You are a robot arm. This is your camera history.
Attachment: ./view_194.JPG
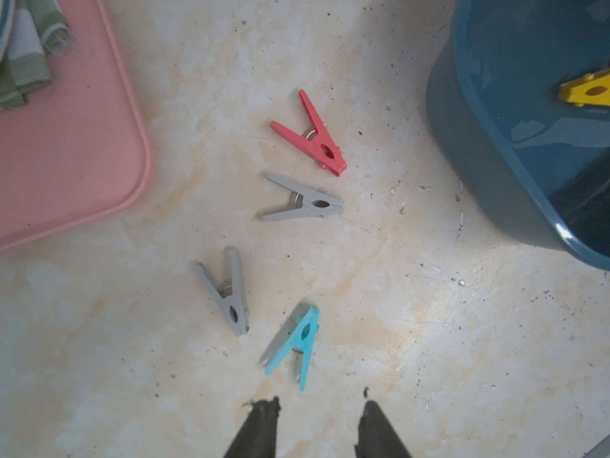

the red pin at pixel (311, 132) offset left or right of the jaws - Right 0.003 metres.
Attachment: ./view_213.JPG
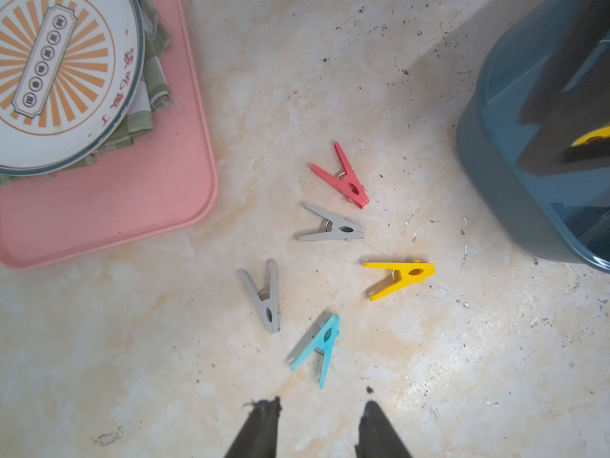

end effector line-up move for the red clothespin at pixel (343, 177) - Right 0.030 metres and up 0.032 metres.
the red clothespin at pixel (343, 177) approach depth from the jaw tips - 0.174 metres.
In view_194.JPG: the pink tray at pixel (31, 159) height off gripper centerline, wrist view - Up 0.054 metres.
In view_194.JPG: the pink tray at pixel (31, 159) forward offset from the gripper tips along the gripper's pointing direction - 0.132 metres.
